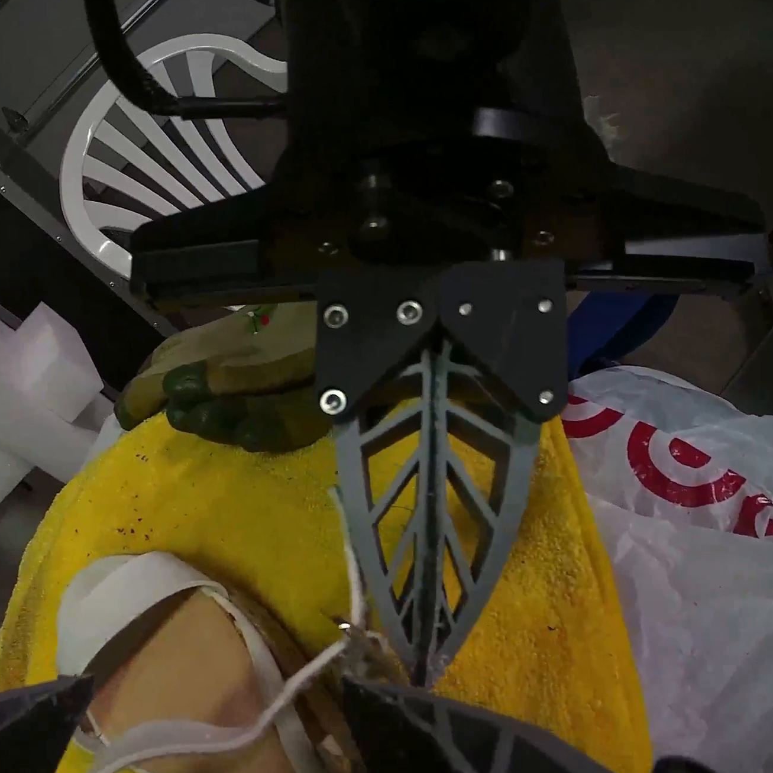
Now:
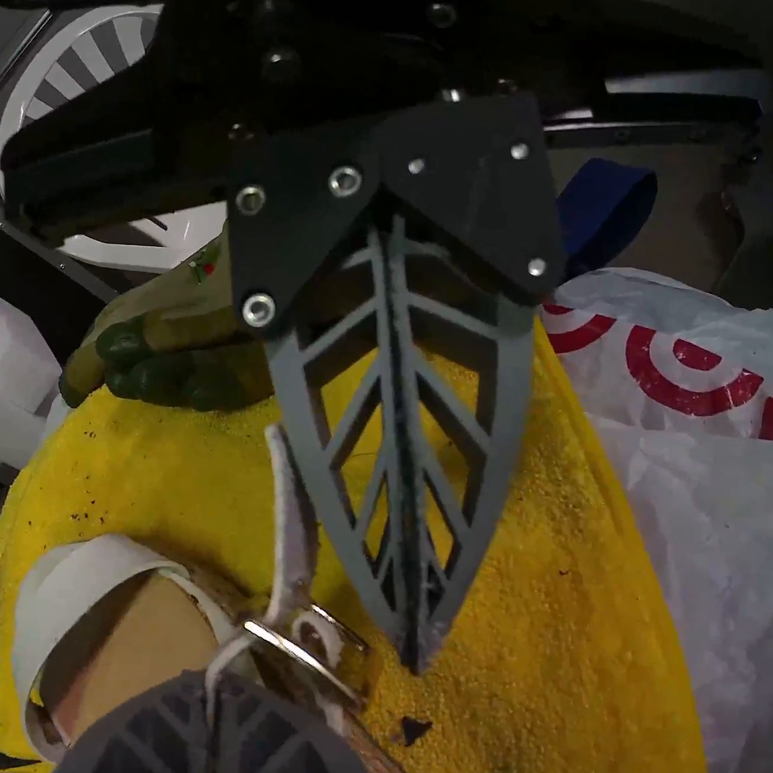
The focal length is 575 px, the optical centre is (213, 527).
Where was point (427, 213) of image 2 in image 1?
[468, 347]
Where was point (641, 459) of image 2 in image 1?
[628, 540]
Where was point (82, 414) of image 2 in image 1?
[135, 438]
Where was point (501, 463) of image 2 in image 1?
[504, 539]
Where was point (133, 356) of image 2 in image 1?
[195, 397]
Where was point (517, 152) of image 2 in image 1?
[543, 307]
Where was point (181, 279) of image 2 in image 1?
[239, 327]
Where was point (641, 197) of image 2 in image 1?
[665, 298]
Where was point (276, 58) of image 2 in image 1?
[373, 224]
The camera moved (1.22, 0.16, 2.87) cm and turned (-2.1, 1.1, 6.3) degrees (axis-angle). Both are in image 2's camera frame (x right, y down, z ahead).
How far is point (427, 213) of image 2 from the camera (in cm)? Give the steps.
In image 1: (468, 347)
Lens distortion: too large to triangulate
Depth by eye ≈ 8.0 cm
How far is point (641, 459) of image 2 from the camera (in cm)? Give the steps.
In image 1: (628, 540)
Lens distortion: too large to triangulate
Depth by eye ≈ 14.3 cm
